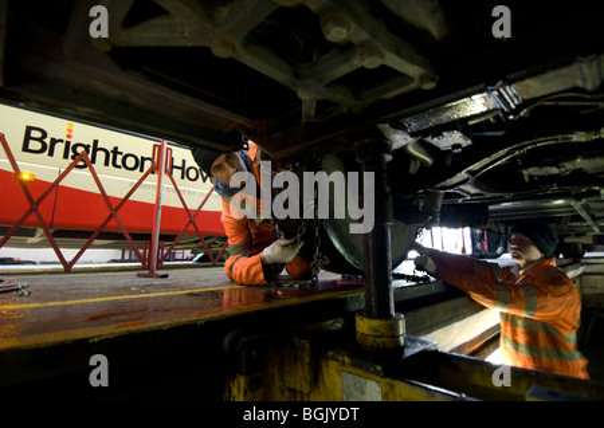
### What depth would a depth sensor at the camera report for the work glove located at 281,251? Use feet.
4.2

